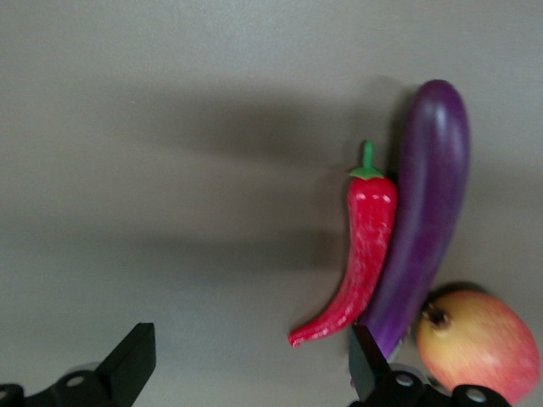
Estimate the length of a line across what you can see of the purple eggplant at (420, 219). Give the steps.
Actual span ≈ 3.5 cm
Endpoints: (396, 214), (454, 228)
Span in the image = √((454 - 396)² + (228 - 214)²) = 60 px
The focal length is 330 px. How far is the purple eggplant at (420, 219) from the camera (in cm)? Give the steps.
Distance from the camera = focal length · actual span / span in the image = 330 · 3.5 / 60 = 19.2 cm
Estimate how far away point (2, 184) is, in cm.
20.5
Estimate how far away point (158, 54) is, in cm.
18.0
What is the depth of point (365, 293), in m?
0.229
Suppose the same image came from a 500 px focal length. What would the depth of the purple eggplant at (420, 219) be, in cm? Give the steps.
Distance from the camera = focal length · actual span / span in the image = 500 · 3.5 / 60 = 29.2 cm
